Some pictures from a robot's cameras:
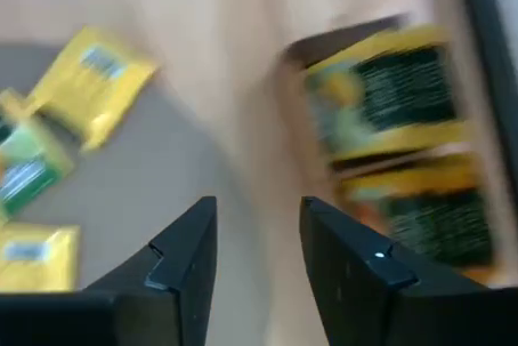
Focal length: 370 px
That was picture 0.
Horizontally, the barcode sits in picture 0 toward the left.
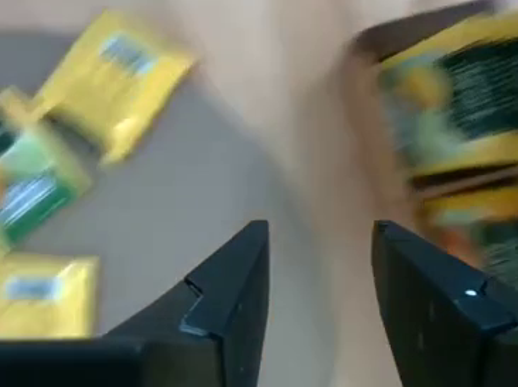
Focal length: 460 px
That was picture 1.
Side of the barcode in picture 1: left.
